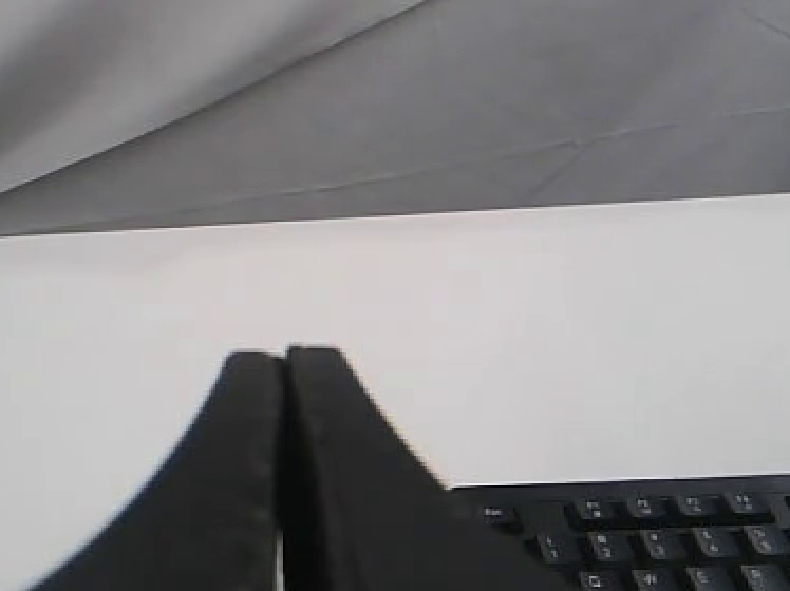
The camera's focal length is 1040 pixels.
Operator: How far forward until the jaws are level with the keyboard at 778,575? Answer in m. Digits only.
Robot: 0.105
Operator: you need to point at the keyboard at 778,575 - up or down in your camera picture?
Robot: down
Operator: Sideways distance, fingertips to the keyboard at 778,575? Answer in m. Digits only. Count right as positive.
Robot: +0.121
